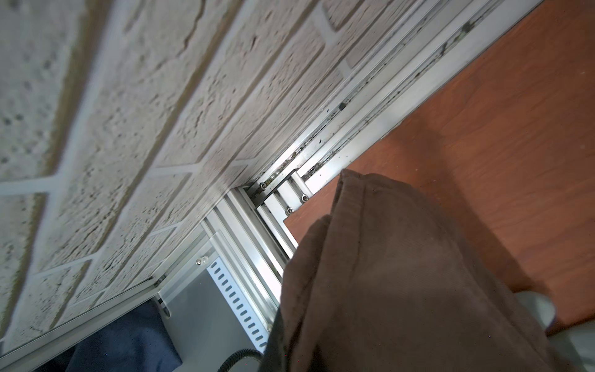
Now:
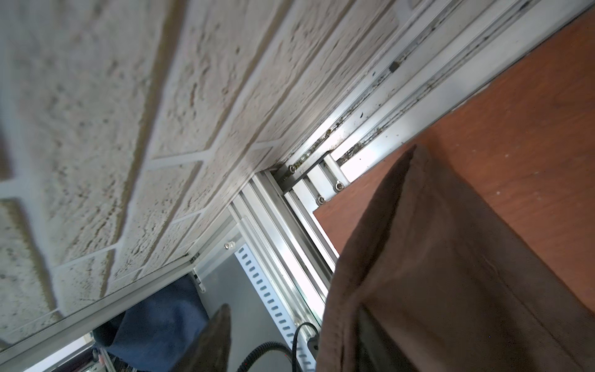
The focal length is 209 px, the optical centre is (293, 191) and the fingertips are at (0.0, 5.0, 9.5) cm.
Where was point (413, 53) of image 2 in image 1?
[354, 97]
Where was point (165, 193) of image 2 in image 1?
[154, 201]
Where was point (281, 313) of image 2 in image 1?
[254, 323]
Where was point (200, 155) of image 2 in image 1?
[190, 167]
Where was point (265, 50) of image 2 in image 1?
[252, 91]
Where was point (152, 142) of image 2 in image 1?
[159, 153]
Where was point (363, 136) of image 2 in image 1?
[322, 157]
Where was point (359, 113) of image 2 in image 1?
[318, 140]
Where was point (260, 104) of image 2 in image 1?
[243, 129]
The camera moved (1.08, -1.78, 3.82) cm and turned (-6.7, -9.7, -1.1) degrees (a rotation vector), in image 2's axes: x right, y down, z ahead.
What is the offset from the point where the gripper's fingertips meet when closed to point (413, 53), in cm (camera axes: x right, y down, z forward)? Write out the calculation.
Same point in image 1: (354, 97)
Lens distortion: small
Corrected for the turn = (354, 97) rotated by (6.7, 9.7, 1.1) degrees = (403, 59)
Parallax in x = 403 - 413 = -10 px
Pixels from centre = 403 - 293 = 110 px
Depth = (focal length * move right - pixels from centre * move ahead) / parallax = (209 * 1.08 - 110 * 3.82) / (-10) = (225.72 - 420.2) / (-10) = -194.48 / (-10) = 19.4 cm
Right of the camera ~ 11.2 cm
Down from the camera ~ -12.1 cm
From the fingertips = (right, down, depth) - fingertips = (11.2, -12.1, 19.4) - (0.0, 5.0, 9.5) = (11.2, -17.1, 9.9) cm
Between the fingers? no
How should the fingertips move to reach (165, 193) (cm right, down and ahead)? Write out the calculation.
Same point in image 1: (154, 201)
Lens distortion: small
Corrected for the turn = (154, 201) rotated by (6.7, 9.7, 1.1) degrees = (200, 175)
Parallax in x = 200 - 165 = 35 px
Pixels from centre = 200 - 293 = -93 px
Depth = (focal length * move right - pixels from centre * move ahead) / parallax = (209 * 1.08 - (-93) * 3.82) / 35 = (225.72 - (-355.26)) / 35 = 580.98 / 35 = 16.6 cm
Right of the camera = (x - centre x) * depth / focal length = (165 - 293) * 16.6 / 209 = -10.2 cm
Down from the camera = (y - centre y) * depth / focal length = (193 - 191) * 16.6 / 209 = 0.2 cm
From the fingertips = (right, down, depth) - fingertips = (-10.2, 0.2, 16.6) - (0.0, 5.0, 9.5) = (-10.2, -4.8, 7.1) cm
Between the fingers? no
